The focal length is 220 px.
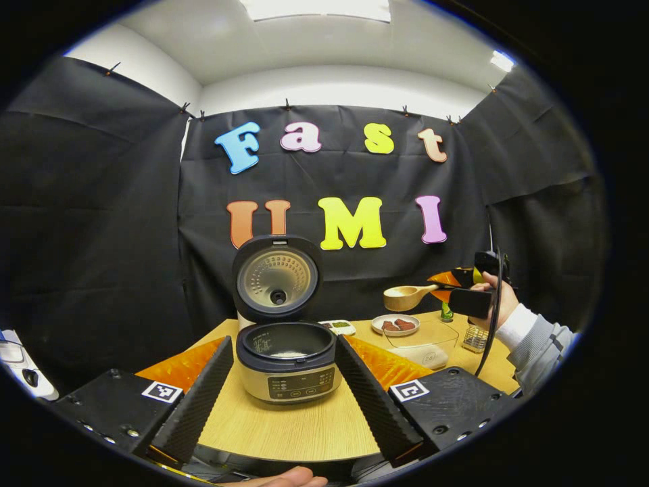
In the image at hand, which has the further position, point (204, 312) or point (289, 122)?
point (289, 122)

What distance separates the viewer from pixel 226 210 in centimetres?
98.4

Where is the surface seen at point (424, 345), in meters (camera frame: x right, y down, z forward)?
(0.346, 0.373, 0.583)

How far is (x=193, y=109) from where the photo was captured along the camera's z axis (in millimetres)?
949

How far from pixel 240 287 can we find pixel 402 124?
1.398 meters

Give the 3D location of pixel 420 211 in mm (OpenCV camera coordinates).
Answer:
(539, -200, 1098)

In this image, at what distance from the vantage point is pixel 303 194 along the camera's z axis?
1066 mm

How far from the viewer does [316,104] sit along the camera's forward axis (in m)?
1.088

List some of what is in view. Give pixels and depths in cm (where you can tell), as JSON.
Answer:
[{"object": "tub", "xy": [423, 346]}, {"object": "rice cooker", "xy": [286, 379], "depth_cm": 29.3}, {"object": "wooden spoon", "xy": [407, 296], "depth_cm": 38.9}]

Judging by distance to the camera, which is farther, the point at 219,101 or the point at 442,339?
the point at 219,101

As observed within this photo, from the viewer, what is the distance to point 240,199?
3.297 ft

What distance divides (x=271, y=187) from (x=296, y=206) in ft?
0.564

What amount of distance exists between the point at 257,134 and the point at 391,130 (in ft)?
2.631

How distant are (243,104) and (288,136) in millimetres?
479

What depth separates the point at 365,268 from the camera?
1075 mm

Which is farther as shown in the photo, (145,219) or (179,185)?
(179,185)

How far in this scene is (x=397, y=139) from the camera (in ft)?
3.664

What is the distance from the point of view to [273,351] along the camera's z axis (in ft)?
1.593
